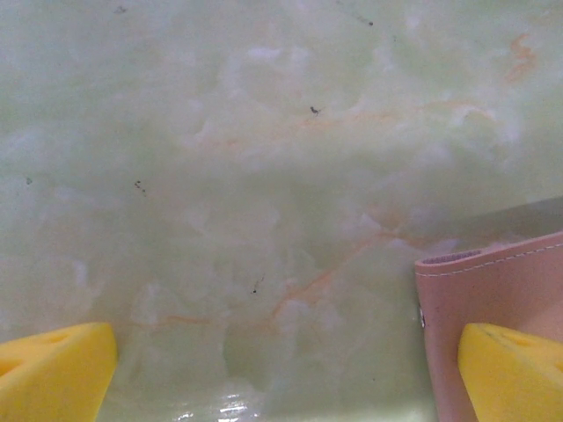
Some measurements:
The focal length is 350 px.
What's the z-distance of the surface at <273, 244> from the camera? No need to be exact.
~10 centimetres.
depth of the card holder at pixel <493, 294>
No need to be exact.
~9 centimetres.
Distance of the surface at <325, 231> from the lens? No need to be exact.
~10 centimetres.
Please tell me the depth of the surface at <113, 26> as seen from the camera. No need to be exact.
~9 centimetres.
Estimate how far from the lens the surface at <109, 331> is. No need to be exact.
~9 centimetres.
